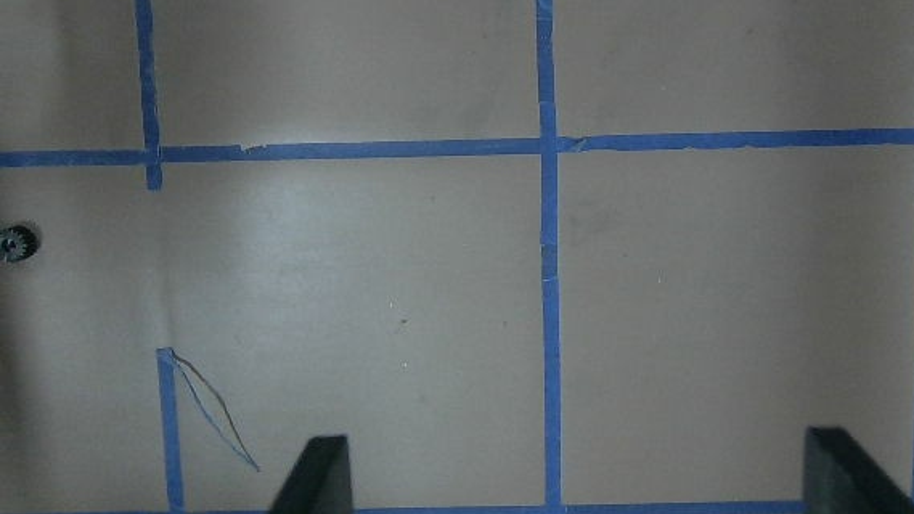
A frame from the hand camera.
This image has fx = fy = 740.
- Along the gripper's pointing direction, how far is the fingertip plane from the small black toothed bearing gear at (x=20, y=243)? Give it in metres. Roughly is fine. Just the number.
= 0.30
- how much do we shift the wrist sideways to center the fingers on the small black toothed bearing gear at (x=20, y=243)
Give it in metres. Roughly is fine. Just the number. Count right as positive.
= -0.32
